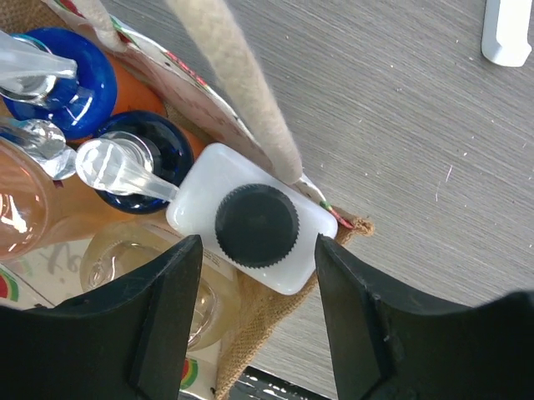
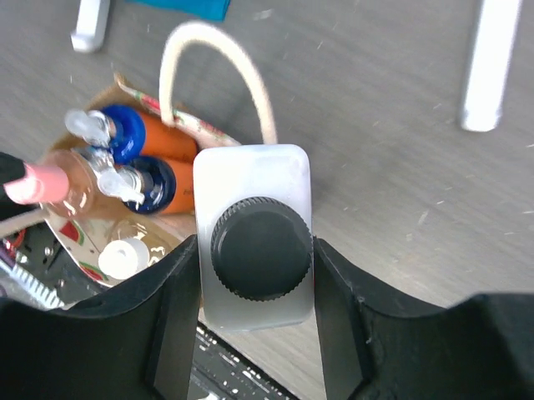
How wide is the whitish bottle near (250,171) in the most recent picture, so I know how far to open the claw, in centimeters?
4.3 cm

